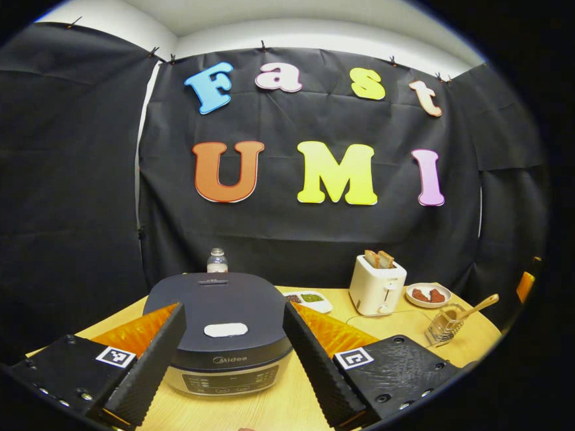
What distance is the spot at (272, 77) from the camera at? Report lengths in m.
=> I'd say 0.815 meters.
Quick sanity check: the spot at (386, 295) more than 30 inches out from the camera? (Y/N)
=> N
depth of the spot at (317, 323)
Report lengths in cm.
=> Estimated at 11.4 centimeters.
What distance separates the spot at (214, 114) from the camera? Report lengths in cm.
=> The spot at (214, 114) sits about 82.1 centimeters away.
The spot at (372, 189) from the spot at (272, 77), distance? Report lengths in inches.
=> roughly 29.3 inches
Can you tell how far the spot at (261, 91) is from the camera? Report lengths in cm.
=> It's 82.3 centimeters away.
